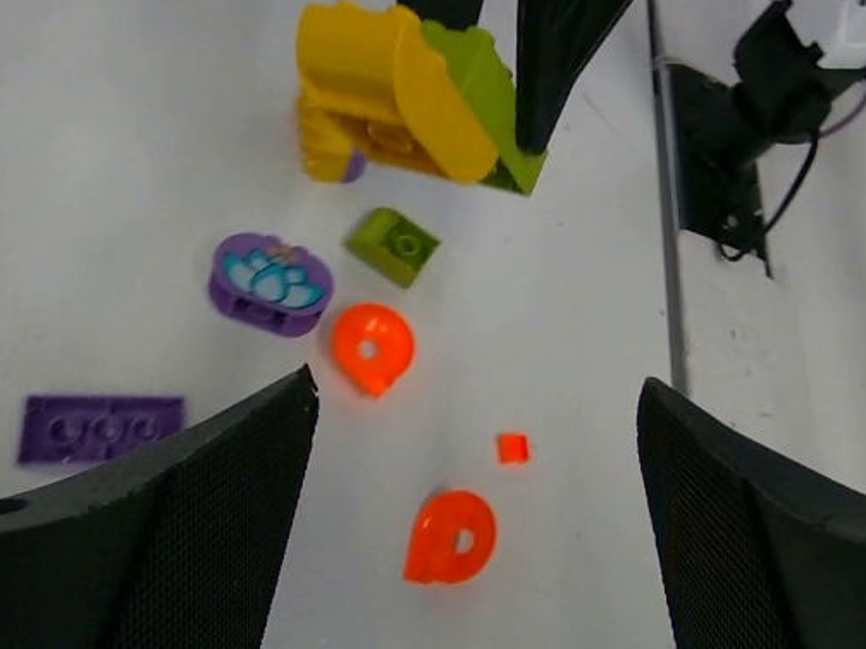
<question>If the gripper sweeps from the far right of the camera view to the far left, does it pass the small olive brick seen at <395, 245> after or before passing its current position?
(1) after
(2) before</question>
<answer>(1) after</answer>
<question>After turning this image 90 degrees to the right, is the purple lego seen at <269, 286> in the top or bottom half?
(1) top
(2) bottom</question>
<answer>(1) top</answer>
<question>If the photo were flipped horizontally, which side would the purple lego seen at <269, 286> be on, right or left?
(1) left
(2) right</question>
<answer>(2) right</answer>
